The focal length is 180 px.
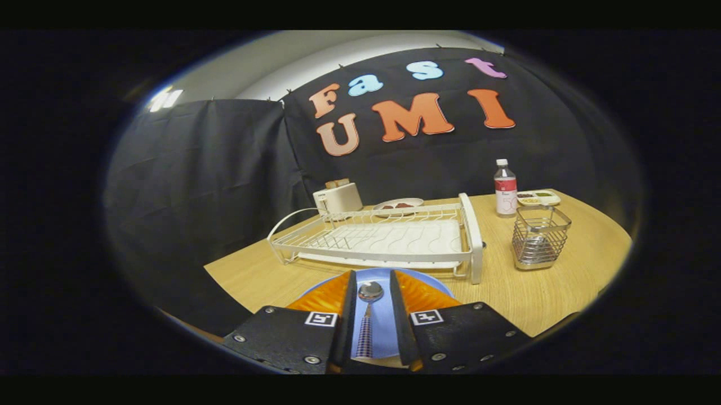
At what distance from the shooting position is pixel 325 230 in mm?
600

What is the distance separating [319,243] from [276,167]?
83.9cm

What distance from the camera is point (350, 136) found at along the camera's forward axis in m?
0.964

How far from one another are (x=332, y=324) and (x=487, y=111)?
3.208 ft

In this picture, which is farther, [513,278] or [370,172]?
[370,172]

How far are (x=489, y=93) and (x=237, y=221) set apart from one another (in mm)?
1511

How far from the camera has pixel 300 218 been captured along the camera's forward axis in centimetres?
109.3

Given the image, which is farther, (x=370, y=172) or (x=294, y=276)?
(x=370, y=172)

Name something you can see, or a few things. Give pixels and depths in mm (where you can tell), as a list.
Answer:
- blue plate (384, 327): 170 mm
- wire basket (541, 235)
- toaster (338, 198): 680 mm
- small divided dish (538, 198)
- white dish rack (382, 239): 447 mm
- bottle (504, 196): 372 mm

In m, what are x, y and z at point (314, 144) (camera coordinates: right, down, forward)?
(-0.334, -0.485, 1.097)

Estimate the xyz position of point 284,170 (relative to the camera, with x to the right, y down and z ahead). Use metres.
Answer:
(-0.531, -0.292, 1.089)

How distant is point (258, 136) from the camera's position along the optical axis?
3.202ft

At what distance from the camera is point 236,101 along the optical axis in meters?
0.827

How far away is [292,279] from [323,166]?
0.917 metres

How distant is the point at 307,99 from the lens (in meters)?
1.037

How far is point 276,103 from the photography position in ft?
3.633

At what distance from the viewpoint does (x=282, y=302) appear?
0.263 metres

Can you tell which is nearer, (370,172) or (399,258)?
(399,258)
